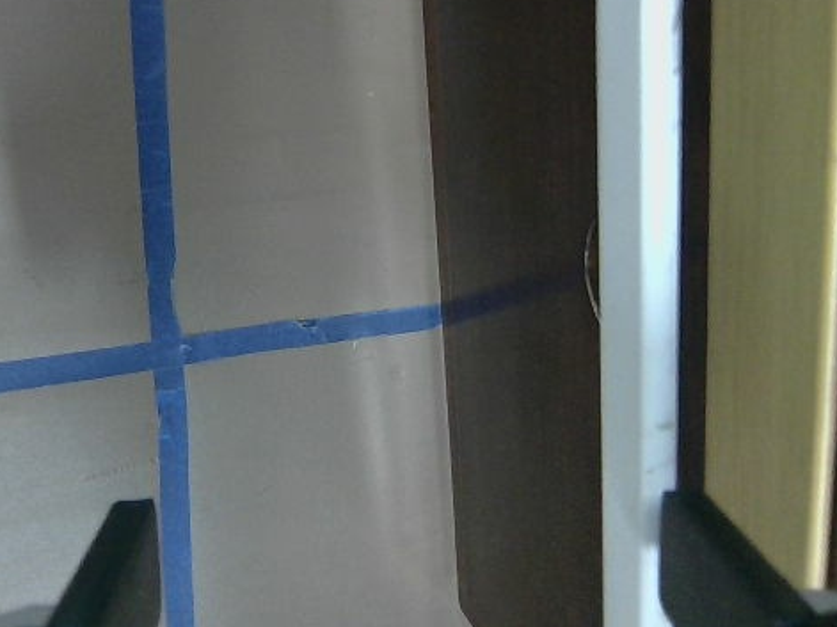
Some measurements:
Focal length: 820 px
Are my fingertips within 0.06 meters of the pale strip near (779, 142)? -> no
